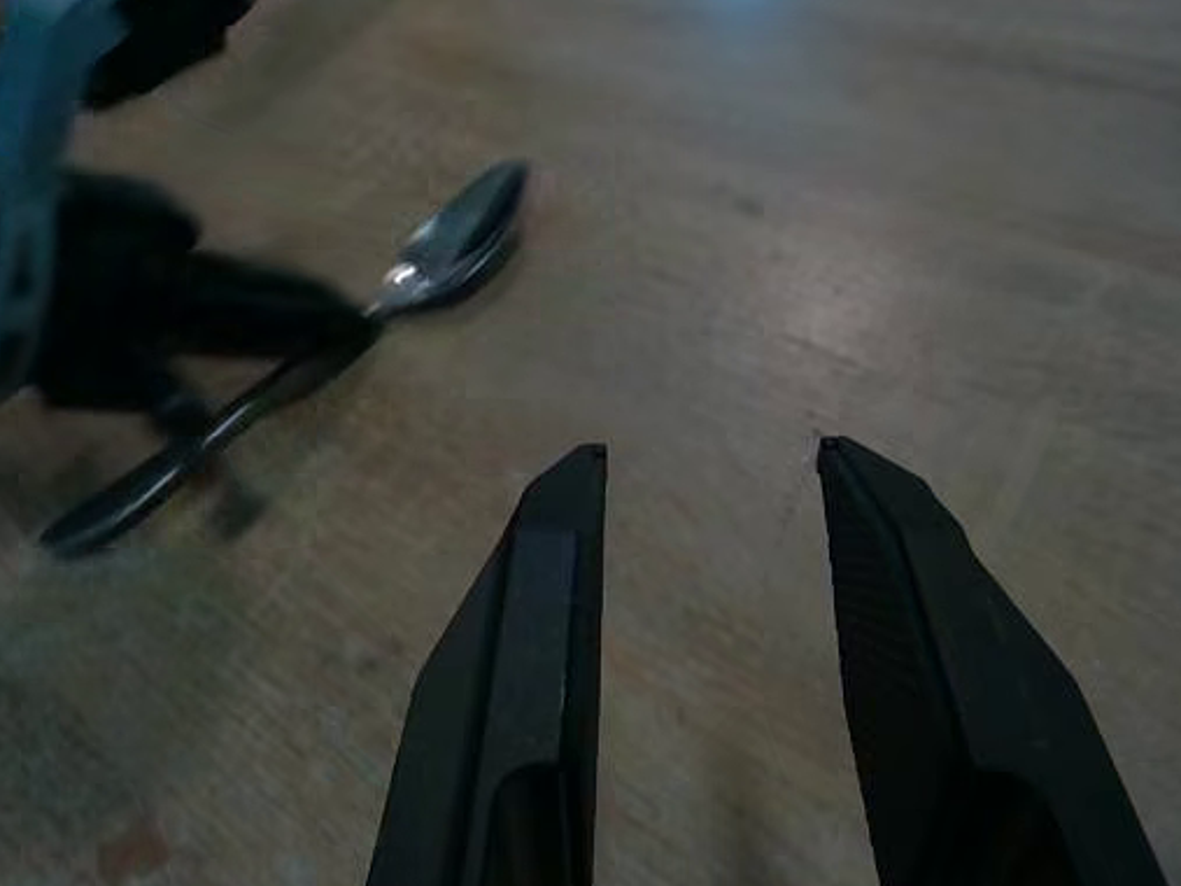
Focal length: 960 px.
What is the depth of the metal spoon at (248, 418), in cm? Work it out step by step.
True size ≈ 15.8 cm
Opposite edges: (83, 553), (521, 197)
Size in the image = √((521 − 83)² + (553 − 197)²) = 564 px
Depth = focal length × true size ÷ size in the image = 960 × 15.8 ÷ 564 = 26.9 cm
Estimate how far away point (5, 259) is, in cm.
20.6
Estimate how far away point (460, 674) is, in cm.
7.3
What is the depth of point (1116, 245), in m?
0.252
